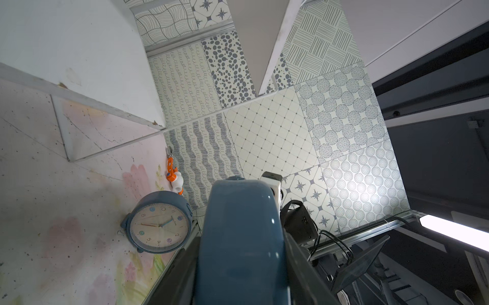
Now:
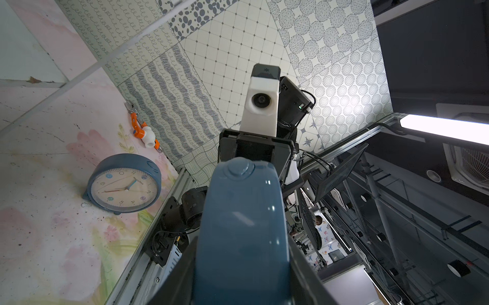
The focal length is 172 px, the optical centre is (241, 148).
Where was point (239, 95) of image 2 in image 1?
[263, 162]
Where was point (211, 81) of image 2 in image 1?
[242, 145]
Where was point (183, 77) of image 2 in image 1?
[219, 137]
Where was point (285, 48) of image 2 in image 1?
[309, 132]
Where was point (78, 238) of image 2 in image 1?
[106, 267]
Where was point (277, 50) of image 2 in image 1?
[302, 132]
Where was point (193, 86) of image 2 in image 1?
[225, 146]
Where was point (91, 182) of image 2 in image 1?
[136, 211]
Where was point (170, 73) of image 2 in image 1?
[208, 132]
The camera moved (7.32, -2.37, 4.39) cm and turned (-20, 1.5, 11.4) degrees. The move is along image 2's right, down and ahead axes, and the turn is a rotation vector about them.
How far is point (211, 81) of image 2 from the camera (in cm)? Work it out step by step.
In image 1: (242, 145)
Lens distortion: small
Corrected for the turn = (242, 145) rotated by (20, -1.5, -11.4) degrees = (230, 83)
Shift in x = 230 - 211 = 19 px
Pixels from centre = 230 - 241 = -11 px
Depth = (focal length * move right - pixels from centre * move ahead) / shift = (172 * 7.32 - (-11) * 4.39) / 19 = (1259.04 - (-48.29)) / 19 = 1307.33 / 19 = 68.8 cm
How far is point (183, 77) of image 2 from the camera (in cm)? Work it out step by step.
In image 1: (219, 137)
Lens distortion: small
Corrected for the turn = (219, 137) rotated by (20, -1.5, -11.4) degrees = (204, 79)
Shift in x = 204 - 183 = 21 px
Pixels from centre = 204 - 241 = -37 px
Depth = (focal length * move right - pixels from centre * move ahead) / shift = (172 * 7.32 - (-37) * 4.39) / 21 = (1259.04 - (-162.43)) / 21 = 1421.47 / 21 = 67.7 cm
